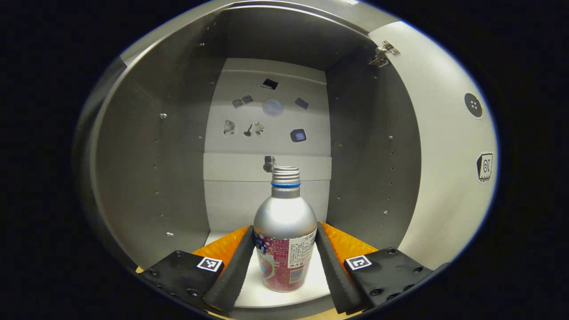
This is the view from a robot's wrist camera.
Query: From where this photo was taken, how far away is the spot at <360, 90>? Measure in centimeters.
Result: 28.6 centimeters
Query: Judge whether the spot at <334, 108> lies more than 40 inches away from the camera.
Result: no
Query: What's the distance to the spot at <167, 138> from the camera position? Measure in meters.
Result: 0.150 meters
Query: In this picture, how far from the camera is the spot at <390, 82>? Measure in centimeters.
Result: 18.9 centimeters
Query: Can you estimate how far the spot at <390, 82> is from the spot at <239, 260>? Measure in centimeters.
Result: 38.2 centimeters
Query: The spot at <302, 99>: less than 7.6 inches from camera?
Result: no
